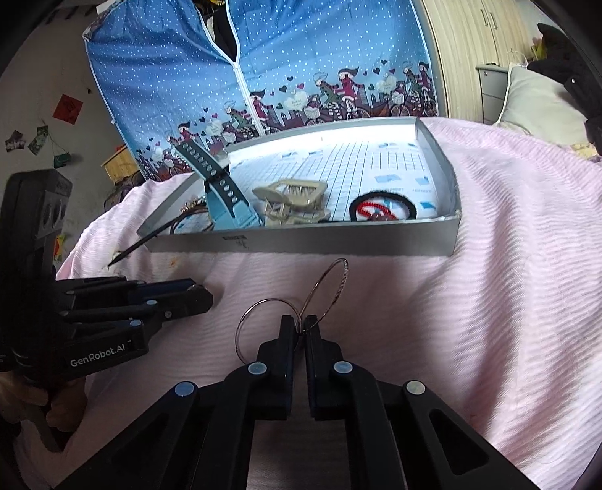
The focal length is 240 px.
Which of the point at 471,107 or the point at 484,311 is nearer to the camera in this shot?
the point at 484,311

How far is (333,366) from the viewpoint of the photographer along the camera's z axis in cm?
7.2

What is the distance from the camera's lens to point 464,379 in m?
0.076

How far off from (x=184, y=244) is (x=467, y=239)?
0.824 ft

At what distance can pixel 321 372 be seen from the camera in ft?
0.237

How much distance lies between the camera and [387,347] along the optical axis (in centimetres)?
10.5

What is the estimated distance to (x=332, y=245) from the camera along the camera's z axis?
0.527 feet

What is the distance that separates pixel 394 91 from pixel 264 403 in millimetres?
1018

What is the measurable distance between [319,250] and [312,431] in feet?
0.389

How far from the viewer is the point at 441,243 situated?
130mm

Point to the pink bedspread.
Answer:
(512,264)

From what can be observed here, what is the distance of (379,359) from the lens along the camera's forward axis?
10.2 cm

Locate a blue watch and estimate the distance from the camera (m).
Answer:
(225, 203), 0.179 m

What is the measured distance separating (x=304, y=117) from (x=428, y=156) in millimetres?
743

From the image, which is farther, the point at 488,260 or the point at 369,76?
the point at 369,76

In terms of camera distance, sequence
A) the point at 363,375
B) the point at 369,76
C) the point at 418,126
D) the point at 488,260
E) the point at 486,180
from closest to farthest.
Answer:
the point at 363,375 → the point at 488,260 → the point at 486,180 → the point at 418,126 → the point at 369,76

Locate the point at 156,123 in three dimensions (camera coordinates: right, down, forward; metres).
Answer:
(-0.687, -0.601, 0.860)

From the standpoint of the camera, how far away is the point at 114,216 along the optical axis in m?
0.396

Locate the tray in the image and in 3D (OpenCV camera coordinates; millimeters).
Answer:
[302,243], at (1, -1, 168)

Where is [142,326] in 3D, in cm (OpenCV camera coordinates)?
(-8.1, 4.0, 9.5)
